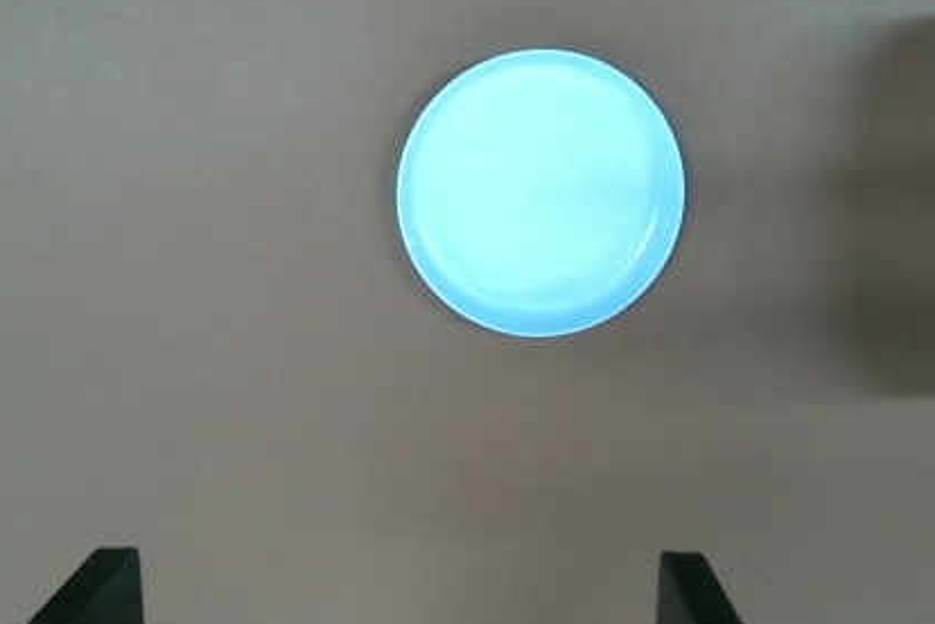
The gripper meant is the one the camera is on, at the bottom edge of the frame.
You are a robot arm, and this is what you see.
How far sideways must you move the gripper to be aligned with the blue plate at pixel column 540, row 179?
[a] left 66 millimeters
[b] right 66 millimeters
b
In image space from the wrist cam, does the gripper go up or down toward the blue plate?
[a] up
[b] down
a
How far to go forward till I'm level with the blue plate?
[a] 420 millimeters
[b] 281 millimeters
a
